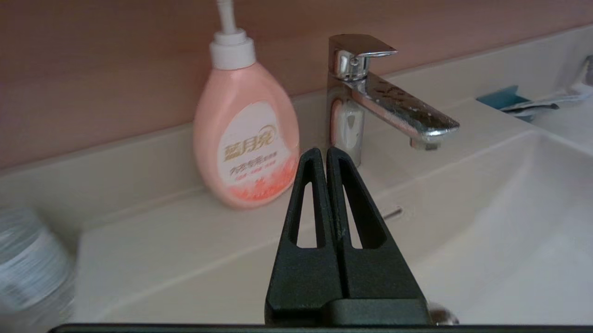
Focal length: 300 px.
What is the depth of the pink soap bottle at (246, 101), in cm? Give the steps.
Physical size ≈ 18.1 cm
Endpoints: (246, 35), (246, 208)
Size in pixels = 208 − 35 = 173 px
Distance from the camera = focal length × physical size / size in pixels = 300 × 18.1 / 173 = 31.4 cm
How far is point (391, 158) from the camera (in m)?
0.41
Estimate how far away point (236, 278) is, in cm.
31.2
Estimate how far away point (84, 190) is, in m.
0.32
